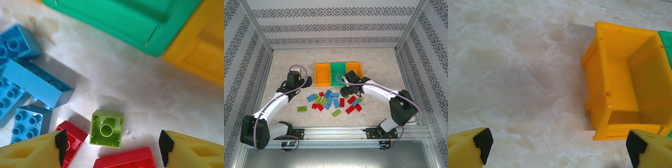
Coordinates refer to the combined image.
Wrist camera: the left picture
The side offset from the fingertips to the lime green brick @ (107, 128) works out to 6 millimetres to the left.
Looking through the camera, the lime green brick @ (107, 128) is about 149 millimetres away.
